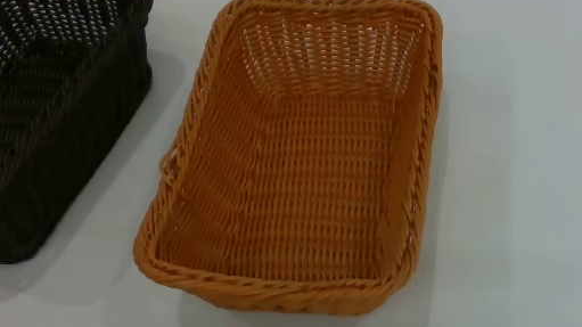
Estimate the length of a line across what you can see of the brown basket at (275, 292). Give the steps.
Actual size ≈ 19.6 cm
Edge pixels: (177, 136), (428, 167)
Size in the image = sqrt((428 - 177)^2 + (167 - 136)^2) = 253 px
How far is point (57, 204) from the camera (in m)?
0.596
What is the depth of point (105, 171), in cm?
63.7
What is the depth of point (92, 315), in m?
0.554
